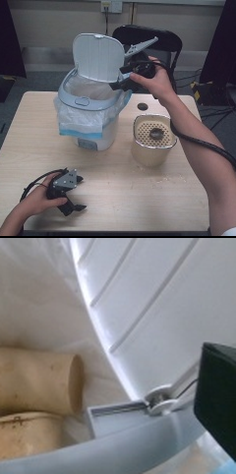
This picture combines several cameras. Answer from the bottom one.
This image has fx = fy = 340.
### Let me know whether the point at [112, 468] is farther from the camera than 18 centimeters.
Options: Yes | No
No

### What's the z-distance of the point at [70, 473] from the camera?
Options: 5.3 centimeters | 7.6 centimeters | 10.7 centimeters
10.7 centimeters

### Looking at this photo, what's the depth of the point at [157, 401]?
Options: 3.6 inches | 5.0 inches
5.0 inches

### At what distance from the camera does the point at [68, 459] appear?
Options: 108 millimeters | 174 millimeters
108 millimeters

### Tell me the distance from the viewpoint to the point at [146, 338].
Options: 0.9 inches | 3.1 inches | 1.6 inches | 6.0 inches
6.0 inches

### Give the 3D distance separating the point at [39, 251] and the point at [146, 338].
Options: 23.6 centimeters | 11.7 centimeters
11.7 centimeters

